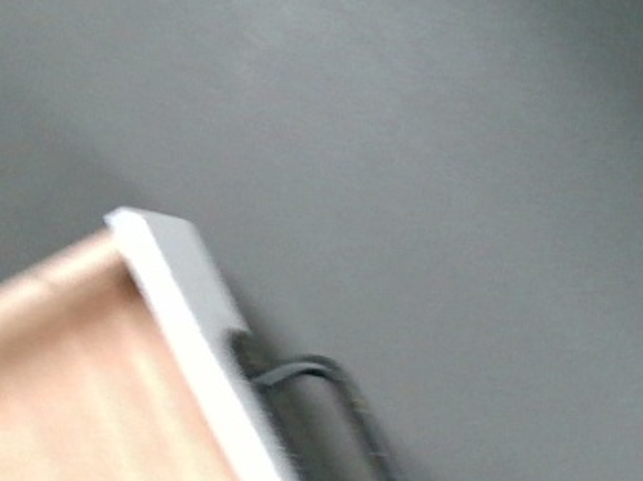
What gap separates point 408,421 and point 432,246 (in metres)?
0.101

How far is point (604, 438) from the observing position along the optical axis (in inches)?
15.89

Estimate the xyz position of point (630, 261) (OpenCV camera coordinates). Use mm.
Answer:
(169, 12, 404)

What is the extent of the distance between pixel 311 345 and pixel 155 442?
0.128 meters

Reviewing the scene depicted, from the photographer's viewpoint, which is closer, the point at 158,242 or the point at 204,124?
the point at 158,242

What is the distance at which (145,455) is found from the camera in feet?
1.047

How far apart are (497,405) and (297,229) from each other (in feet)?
0.495

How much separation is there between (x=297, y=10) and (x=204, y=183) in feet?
0.369

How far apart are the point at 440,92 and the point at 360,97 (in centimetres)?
4.5

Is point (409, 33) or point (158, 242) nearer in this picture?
point (158, 242)

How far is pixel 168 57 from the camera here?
43.7 cm

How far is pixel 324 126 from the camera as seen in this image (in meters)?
0.425

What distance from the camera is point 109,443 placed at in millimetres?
320

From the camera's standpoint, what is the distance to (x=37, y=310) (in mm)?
284

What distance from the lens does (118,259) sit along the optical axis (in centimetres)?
27.1

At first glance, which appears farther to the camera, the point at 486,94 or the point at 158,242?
the point at 486,94

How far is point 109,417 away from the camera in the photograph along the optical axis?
32.0 cm

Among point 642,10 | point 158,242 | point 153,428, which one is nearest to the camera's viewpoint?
point 158,242

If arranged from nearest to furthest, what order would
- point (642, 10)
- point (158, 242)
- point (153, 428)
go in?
point (158, 242), point (153, 428), point (642, 10)

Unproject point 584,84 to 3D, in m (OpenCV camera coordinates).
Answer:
(0.144, -0.085, 0.409)

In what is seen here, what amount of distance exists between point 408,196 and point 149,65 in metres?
0.170

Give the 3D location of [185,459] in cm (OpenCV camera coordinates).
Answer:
(-6.0, 9.6, 31.8)

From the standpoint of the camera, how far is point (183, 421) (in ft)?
1.042
